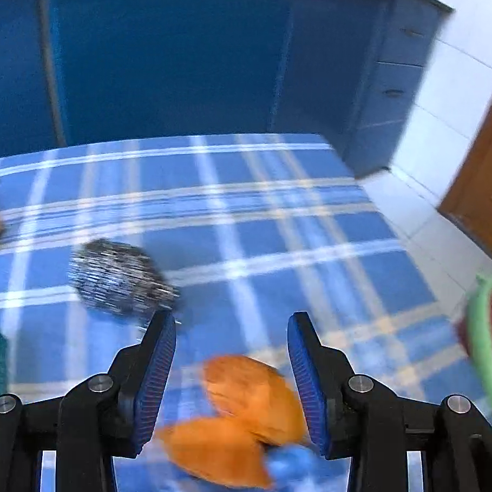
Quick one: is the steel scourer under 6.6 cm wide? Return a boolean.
true

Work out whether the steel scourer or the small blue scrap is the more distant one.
the steel scourer

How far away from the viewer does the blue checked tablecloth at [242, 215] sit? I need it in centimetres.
26.4 cm

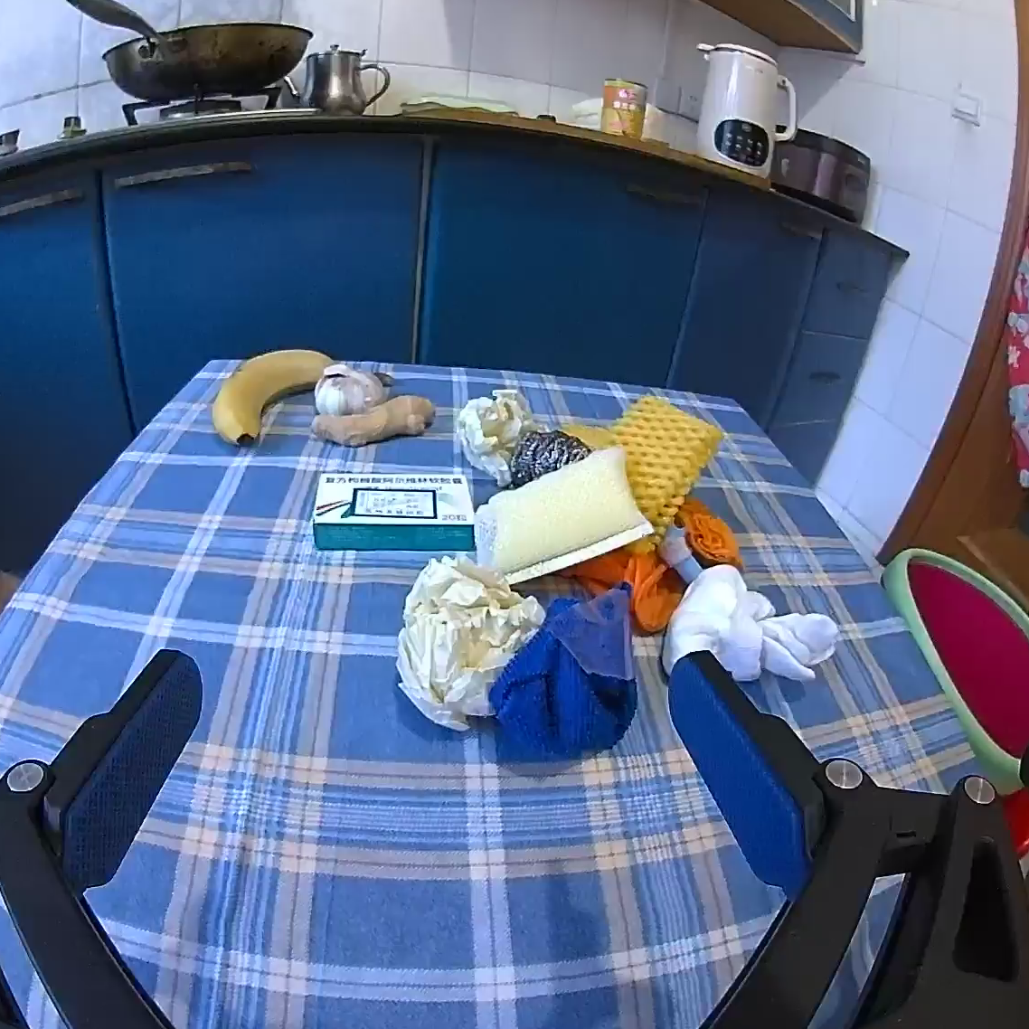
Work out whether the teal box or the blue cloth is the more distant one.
the teal box

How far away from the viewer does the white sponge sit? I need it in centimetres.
27.3 cm

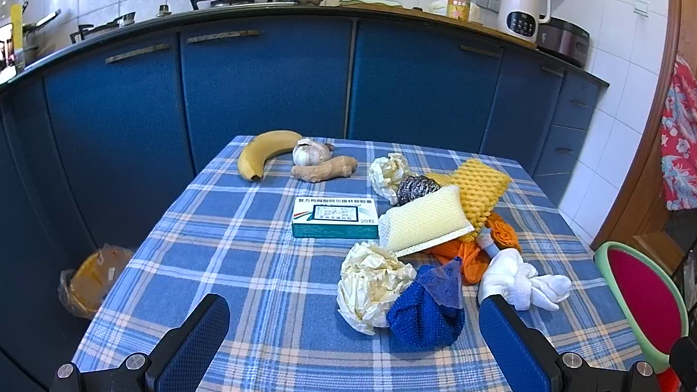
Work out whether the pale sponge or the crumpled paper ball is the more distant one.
the pale sponge

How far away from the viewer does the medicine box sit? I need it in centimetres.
30.8 cm

